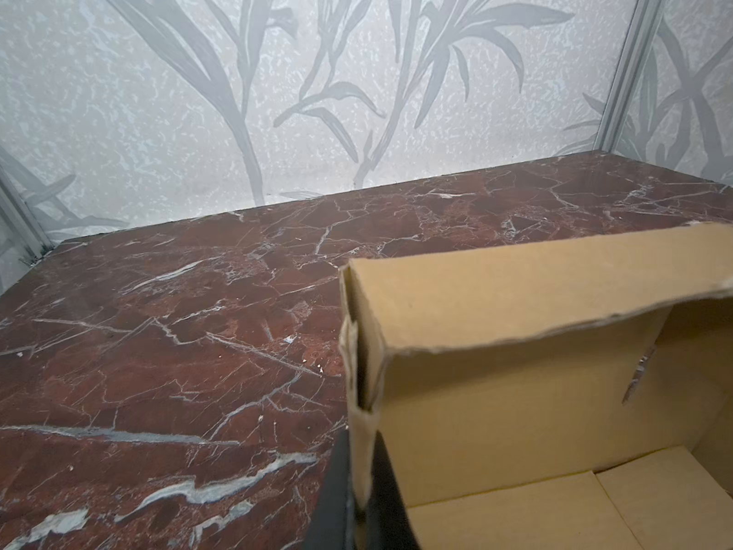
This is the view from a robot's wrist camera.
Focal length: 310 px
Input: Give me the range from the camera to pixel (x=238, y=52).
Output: Approx. 50.1 cm
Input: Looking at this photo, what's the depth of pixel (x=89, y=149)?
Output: Approx. 50.9 cm
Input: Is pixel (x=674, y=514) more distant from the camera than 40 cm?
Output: No
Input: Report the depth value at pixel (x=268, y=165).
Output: Approx. 59.5 cm
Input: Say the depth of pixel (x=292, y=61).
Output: Approx. 52.6 cm
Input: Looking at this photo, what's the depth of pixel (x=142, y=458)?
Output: Approx. 22.1 cm
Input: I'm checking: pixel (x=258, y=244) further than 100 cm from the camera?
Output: No
